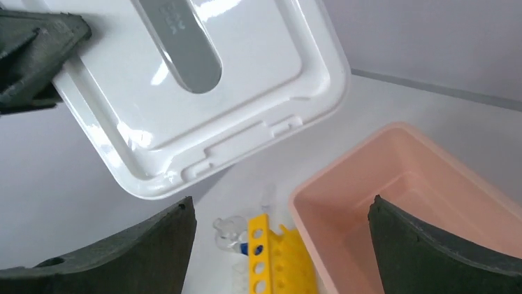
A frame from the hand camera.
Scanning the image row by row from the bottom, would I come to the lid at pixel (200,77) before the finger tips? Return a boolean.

False

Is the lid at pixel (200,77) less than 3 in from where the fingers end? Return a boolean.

False

